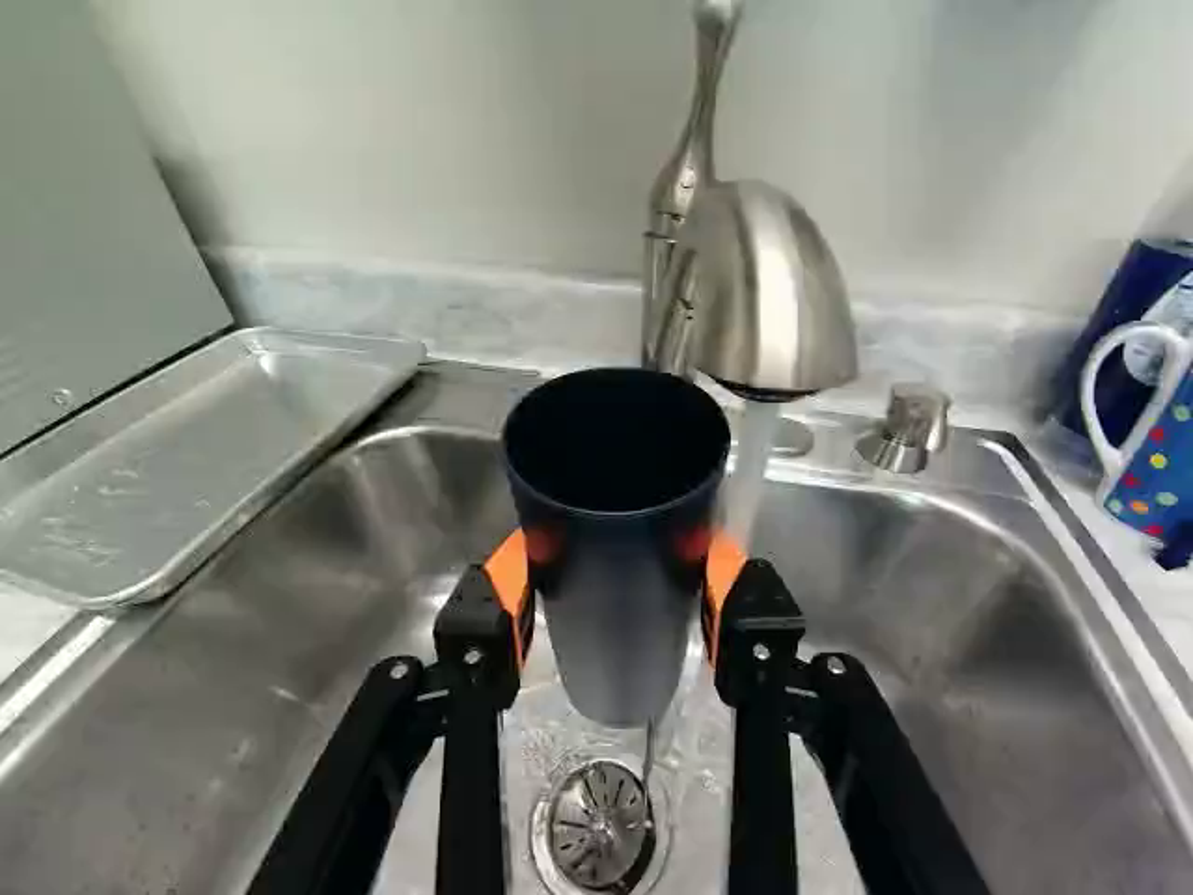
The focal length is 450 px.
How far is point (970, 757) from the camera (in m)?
0.31
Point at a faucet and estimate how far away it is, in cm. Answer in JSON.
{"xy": [742, 288], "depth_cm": 13.8}
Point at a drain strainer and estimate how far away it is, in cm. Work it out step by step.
Location: (593, 830)
Edges: (531, 829), (656, 825)
Size in pixels = √((656 - 531)² + (829 - 825)²) = 125 px
True size ≈ 10.2 cm
Distance = focal length · true size / size in pixels = 450 · 10.2 / 125 = 36.7 cm
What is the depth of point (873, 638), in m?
0.40
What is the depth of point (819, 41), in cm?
30.5
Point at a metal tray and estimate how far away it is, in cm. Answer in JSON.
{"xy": [125, 495], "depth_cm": 32.8}
